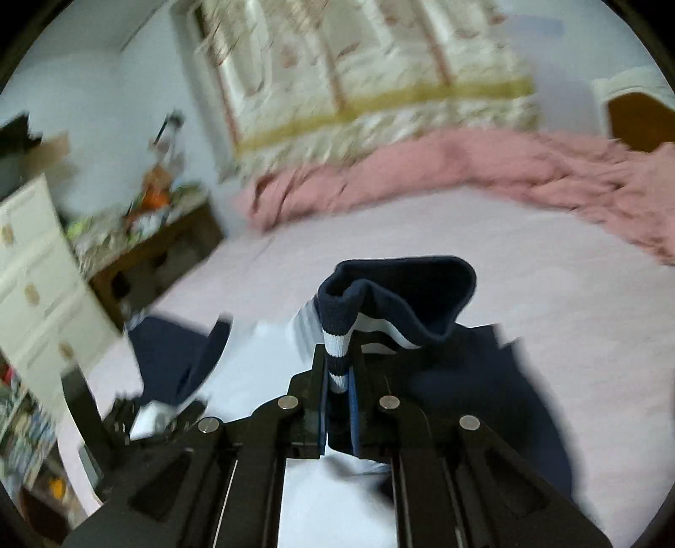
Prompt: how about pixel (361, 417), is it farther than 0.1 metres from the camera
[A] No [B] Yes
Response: A

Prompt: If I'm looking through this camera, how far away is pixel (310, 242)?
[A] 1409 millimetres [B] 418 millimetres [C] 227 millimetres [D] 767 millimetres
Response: D

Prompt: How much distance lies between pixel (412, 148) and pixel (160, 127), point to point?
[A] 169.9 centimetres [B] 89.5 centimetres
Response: A

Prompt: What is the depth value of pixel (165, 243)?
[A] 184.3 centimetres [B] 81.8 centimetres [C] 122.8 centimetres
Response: C

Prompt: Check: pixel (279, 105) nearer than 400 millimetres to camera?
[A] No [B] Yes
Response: A

